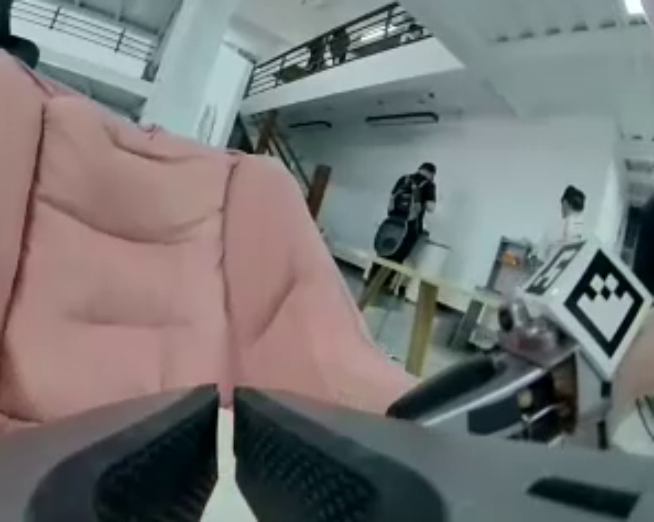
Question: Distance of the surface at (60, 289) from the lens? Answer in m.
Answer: Around 0.334 m

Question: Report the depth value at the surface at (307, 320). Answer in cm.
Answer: Around 51.2 cm

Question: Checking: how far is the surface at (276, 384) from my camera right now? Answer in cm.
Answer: Around 48.6 cm

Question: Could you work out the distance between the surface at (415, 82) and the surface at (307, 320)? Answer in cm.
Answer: Around 390.5 cm

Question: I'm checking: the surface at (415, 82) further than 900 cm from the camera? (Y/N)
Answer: N

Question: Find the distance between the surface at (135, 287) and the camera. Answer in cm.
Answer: Around 43.3 cm

